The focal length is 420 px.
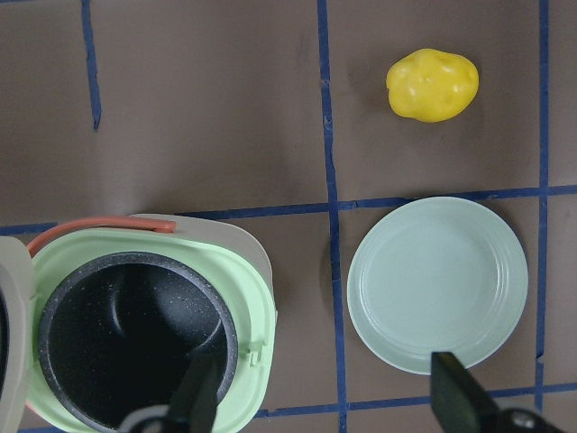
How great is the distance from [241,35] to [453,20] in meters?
0.224

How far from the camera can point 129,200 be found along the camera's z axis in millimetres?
457

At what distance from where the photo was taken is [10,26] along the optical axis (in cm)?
43.0

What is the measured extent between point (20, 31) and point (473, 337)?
0.592 m

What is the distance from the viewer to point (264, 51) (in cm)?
44.2

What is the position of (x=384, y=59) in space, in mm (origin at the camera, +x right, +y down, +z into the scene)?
(100, -167, 446)

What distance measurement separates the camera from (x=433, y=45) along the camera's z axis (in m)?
0.445

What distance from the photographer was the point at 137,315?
1.395 ft

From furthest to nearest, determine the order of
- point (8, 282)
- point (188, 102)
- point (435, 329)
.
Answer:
point (435, 329)
point (188, 102)
point (8, 282)

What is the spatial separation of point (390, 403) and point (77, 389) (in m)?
0.347

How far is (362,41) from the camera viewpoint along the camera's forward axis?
1.452 feet

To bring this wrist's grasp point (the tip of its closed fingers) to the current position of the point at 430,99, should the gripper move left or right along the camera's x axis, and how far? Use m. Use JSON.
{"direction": "right", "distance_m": 0.125}

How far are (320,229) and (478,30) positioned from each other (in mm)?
271

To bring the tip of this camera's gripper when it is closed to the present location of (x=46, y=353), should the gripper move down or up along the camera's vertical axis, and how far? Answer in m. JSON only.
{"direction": "down", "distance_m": 0.039}

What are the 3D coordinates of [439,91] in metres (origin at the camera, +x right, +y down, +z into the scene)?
(0.144, -0.121, 0.406)

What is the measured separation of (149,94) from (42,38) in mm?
122

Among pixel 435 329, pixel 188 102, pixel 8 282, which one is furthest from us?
pixel 435 329

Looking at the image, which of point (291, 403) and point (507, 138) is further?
point (291, 403)

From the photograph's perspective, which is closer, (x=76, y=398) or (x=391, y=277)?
(x=76, y=398)

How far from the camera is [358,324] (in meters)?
0.461

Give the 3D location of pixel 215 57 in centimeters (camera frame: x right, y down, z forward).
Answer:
(-7.9, -16.7, 44.1)

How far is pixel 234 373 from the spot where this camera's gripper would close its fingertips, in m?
0.153

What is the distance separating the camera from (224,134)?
0.452 m

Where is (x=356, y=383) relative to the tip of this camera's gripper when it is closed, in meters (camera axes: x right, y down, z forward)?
(0.066, 0.139, 0.333)

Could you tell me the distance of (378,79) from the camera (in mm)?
448

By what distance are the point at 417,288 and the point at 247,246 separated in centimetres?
22.0

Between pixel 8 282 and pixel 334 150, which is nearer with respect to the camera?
pixel 8 282
